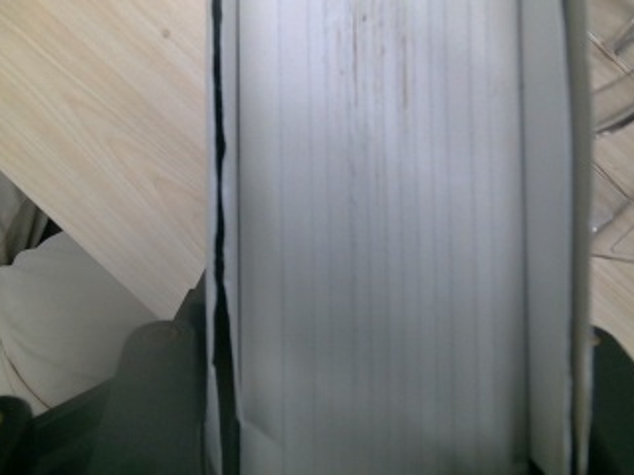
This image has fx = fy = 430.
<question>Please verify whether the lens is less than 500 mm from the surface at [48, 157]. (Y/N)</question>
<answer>Y.</answer>
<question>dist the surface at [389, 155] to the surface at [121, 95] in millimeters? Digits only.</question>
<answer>283</answer>
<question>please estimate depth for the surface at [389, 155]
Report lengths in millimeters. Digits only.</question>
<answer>65</answer>
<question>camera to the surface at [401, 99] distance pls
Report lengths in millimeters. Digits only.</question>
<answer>64</answer>
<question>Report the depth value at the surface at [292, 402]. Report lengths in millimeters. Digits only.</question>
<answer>67</answer>
